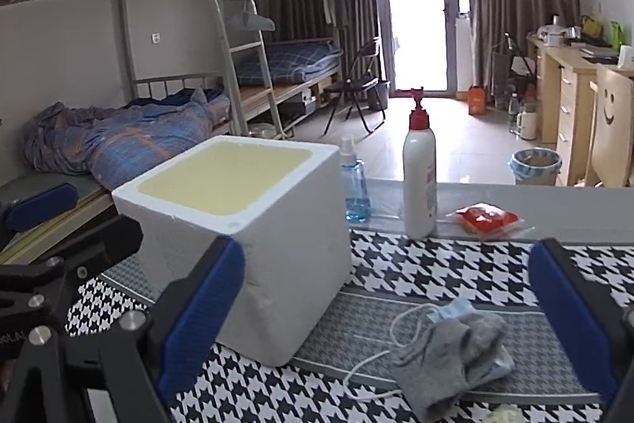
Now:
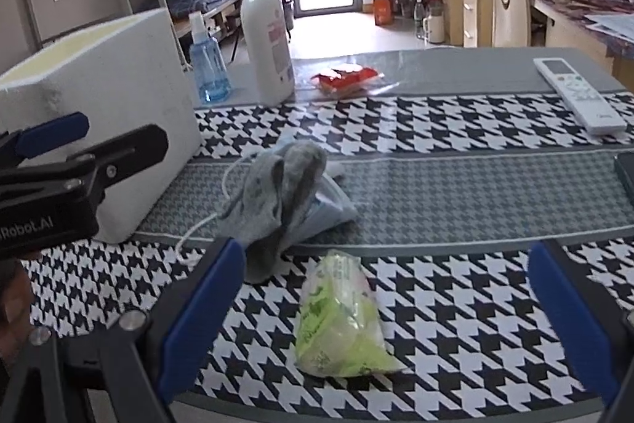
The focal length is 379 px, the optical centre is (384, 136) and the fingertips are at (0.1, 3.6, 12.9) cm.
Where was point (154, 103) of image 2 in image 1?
[323, 241]
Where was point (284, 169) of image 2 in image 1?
[471, 338]
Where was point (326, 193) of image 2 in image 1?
[500, 356]
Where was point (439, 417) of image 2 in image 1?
out of view
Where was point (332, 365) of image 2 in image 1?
out of view
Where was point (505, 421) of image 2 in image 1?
out of view
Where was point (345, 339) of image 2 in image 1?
out of view
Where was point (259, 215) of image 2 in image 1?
[443, 373]
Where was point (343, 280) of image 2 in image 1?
out of view
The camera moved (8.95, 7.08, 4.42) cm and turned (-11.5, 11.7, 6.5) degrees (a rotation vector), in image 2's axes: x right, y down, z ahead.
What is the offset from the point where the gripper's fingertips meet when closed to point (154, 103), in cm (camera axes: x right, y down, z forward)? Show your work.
In image 1: (323, 241)
Lens distortion: too large to triangulate
Depth ≈ 28.5 cm
Right of the camera ≈ -20.1 cm
Down from the camera ≈ -2.9 cm
Offset = (right, down, depth) − fingertips = (-20.1, -2.9, 28.5) − (0.1, 3.6, 12.9) = (-20.2, -6.5, 15.6) cm
If I closed now, would that point be between the fingertips? no
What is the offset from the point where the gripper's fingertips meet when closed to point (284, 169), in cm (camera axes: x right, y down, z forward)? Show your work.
In image 1: (471, 338)
Lens distortion: too large to triangulate
Depth ≈ 23.4 cm
Right of the camera ≈ -6.4 cm
Down from the camera ≈ 2.0 cm
Offset = (right, down, depth) − fingertips = (-6.4, 2.0, 23.4) − (0.1, 3.6, 12.9) = (-6.5, -1.6, 10.5) cm
If I closed now, would that point be between the fingertips? no
